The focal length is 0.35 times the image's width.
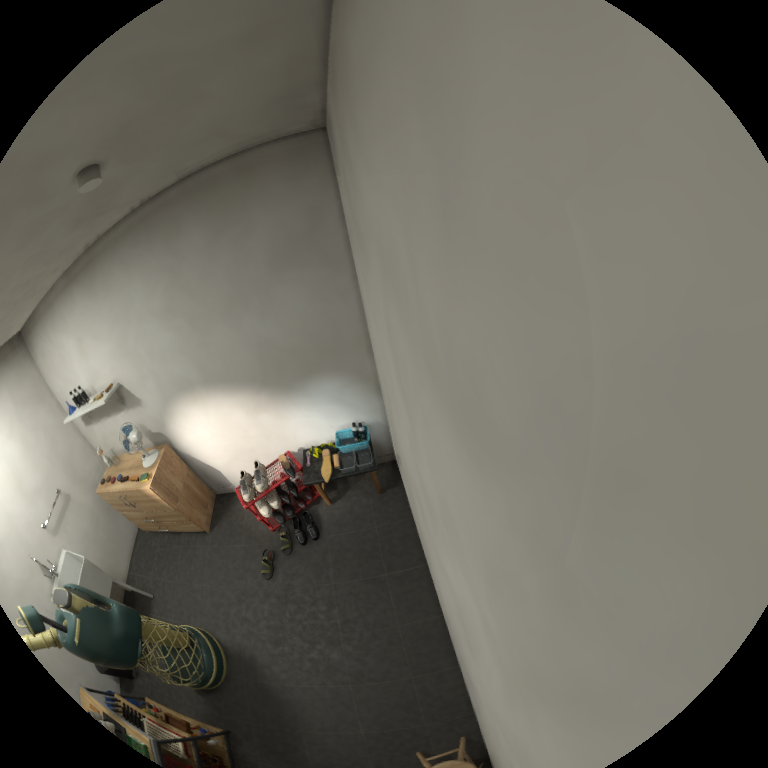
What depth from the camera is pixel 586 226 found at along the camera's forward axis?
0.063 metres

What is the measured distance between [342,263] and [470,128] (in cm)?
135.8

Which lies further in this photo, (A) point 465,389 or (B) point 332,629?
(B) point 332,629

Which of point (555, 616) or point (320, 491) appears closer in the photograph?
point (555, 616)

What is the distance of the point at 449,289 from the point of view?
0.213 metres

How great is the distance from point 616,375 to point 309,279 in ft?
4.825

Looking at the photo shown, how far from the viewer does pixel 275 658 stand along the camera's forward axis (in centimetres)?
102.5

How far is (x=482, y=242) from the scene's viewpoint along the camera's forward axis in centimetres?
13.8

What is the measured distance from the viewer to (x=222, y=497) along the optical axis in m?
2.211

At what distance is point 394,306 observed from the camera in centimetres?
50.0

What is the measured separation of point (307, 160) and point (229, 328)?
103.7 cm

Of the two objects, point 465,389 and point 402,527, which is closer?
point 465,389

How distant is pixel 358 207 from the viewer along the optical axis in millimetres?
610

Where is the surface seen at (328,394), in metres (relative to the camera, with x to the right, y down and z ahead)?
(-0.382, 0.072, 1.810)

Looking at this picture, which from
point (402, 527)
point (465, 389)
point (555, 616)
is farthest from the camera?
point (402, 527)

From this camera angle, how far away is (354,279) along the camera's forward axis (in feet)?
4.563

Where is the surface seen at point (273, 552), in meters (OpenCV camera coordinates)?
(-0.892, 1.361, 1.730)

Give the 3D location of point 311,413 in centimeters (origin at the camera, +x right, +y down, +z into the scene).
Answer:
(-52.5, 21.4, 187.7)

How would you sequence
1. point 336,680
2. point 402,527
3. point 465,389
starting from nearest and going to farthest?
1. point 465,389
2. point 336,680
3. point 402,527

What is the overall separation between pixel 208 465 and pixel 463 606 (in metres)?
2.365

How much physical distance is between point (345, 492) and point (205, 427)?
1288 mm

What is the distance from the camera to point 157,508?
5.013 feet

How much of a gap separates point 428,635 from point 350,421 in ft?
5.433
